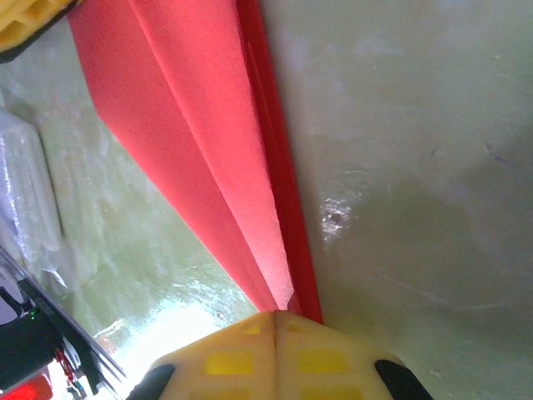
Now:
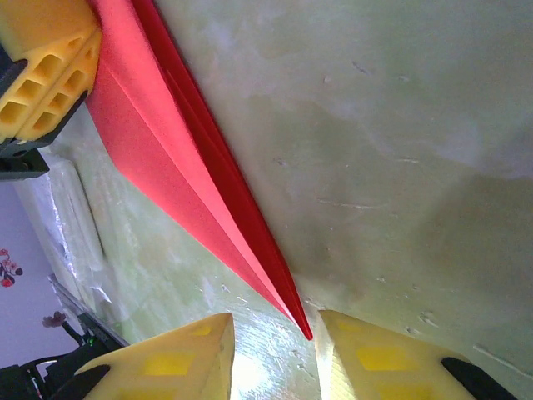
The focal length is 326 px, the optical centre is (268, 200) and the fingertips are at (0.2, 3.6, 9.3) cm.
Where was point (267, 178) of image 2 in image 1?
[313, 231]
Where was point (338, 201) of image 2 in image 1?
[405, 283]
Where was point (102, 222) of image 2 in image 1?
[66, 200]
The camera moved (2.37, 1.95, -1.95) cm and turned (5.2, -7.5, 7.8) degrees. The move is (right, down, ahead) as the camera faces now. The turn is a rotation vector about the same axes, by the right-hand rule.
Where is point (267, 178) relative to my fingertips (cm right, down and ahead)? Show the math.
In image 1: (313, 231)
Lens distortion: small
Without the rotation = (313, 231) rotated by (-5.2, 7.5, -7.8) degrees = (364, 253)
Shift in x = 364 - 267 = 97 px
Pixels from centre = 364 - 268 = 96 px
Depth = (focal length · move right - pixels from centre · move ahead) / shift = (326 · 2.37 - 96 · (-1.95)) / 97 = (772.62 - (-187.2)) / 97 = 959.82 / 97 = 9.9 cm
Right of the camera = (x - centre x) · depth / focal length = (267 - 268) · 9.9 / 326 = 0.0 cm
Down from the camera = (y - centre y) · depth / focal length = (178 - 200) · 9.9 / 326 = -0.7 cm
From the fingertips = (right, down, depth) - fingertips = (0.0, -0.7, 9.9) - (0.2, 3.6, 9.3) = (-0.2, -4.3, 0.6) cm
Between the fingers? no
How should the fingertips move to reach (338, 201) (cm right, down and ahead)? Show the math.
In image 1: (405, 283)
Lens distortion: small
Without the rotation = (405, 283) rotated by (-5.2, 7.5, -7.8) degrees = (476, 298)
Shift in x = 476 - 338 = 138 px
Pixels from centre = 476 - 268 = 208 px
Depth = (focal length · move right - pixels from centre · move ahead) / shift = (326 · 2.37 - 208 · (-1.95)) / 138 = (772.62 - (-405.6)) / 138 = 1178.22 / 138 = 8.5 cm
Right of the camera = (x - centre x) · depth / focal length = (338 - 268) · 8.5 / 326 = 1.8 cm
Down from the camera = (y - centre y) · depth / focal length = (201 - 200) · 8.5 / 326 = 0.0 cm
From the fingertips = (right, down, depth) - fingertips = (1.8, 0.0, 8.5) - (0.2, 3.6, 9.3) = (1.6, -3.6, -0.8) cm
Between the fingers? no
